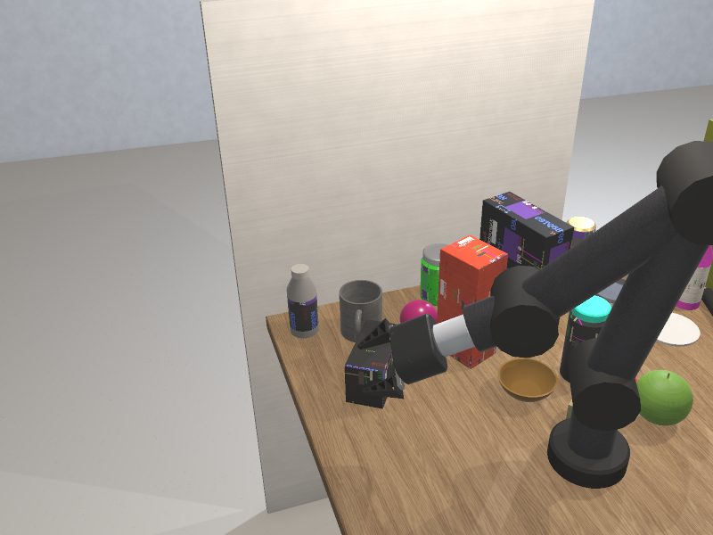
What distance is there between the coaster at column 679, row 332 and the box at column 367, row 369 in cm? -> 57.3
depth of the coaster at column 679, row 332
In cm, please. -> 126.2
What's the distance between the bottle at column 302, row 303 and the bowl at column 527, row 379 in cm? -> 39.1
How far is the spot at column 412, row 295 located from the spot at column 66, row 271 in cm? -> 227.8
